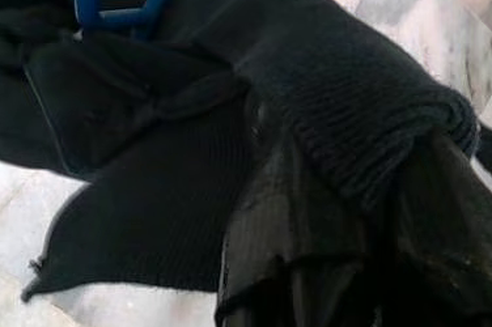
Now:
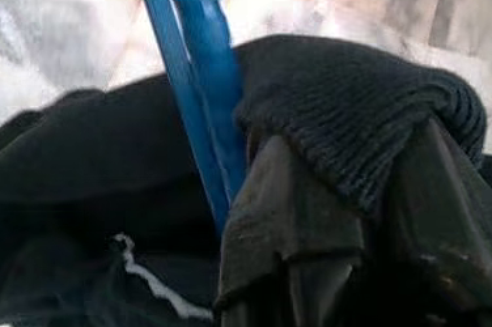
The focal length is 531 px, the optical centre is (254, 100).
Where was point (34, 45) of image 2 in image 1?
out of view
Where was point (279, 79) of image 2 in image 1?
on the gripper
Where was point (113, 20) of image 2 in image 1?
out of view
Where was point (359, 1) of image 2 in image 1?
out of view
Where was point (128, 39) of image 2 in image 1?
out of view
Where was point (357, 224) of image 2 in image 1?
on the gripper
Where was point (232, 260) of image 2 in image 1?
on the gripper
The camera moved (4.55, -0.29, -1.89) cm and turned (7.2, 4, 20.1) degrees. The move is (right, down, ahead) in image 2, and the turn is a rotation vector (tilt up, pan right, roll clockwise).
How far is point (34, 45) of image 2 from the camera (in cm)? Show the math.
Same point in image 1: out of view, so can't triangulate
Depth by eye ≈ 78.7 cm
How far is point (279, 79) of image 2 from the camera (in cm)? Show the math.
Same point in image 1: it moves with the camera, so can't triangulate
Depth by eye ≈ 8.4 cm
